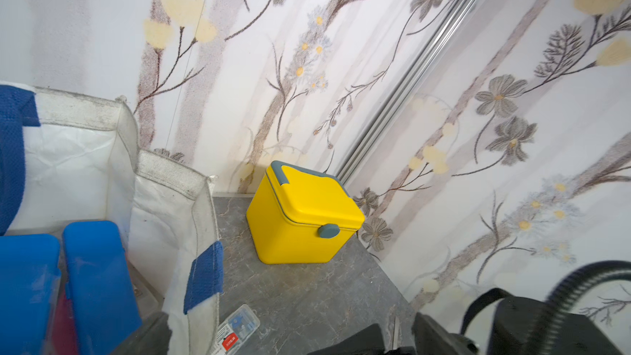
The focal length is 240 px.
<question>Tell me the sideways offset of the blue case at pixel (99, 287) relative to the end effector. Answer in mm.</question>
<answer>191 millimeters left.</answer>
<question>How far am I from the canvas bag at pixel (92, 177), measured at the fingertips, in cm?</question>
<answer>About 27.6 centimeters.</answer>
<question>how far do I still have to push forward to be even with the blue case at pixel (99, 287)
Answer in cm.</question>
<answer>About 11.0 centimeters.</answer>
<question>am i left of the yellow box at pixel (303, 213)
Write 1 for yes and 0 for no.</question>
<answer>1</answer>
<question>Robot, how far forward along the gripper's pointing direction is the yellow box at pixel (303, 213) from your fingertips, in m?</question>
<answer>About 0.297 meters.</answer>
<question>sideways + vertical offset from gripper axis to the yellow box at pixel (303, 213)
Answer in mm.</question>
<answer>21 millimeters right / 143 millimeters down.</answer>
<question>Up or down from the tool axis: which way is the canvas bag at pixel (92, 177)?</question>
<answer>Down.</answer>
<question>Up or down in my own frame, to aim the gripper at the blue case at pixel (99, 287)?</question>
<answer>Down.</answer>
